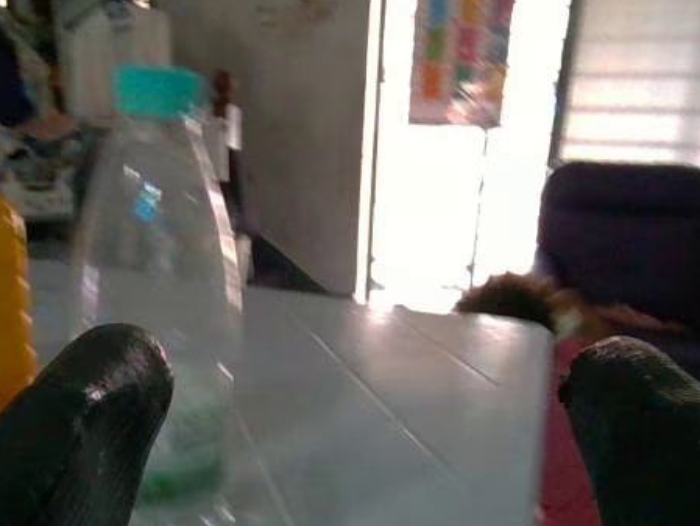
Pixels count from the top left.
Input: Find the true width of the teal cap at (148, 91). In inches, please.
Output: 0.7 in
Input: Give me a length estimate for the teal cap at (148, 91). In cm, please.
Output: 3.2 cm
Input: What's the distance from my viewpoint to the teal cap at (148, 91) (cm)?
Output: 22.7 cm
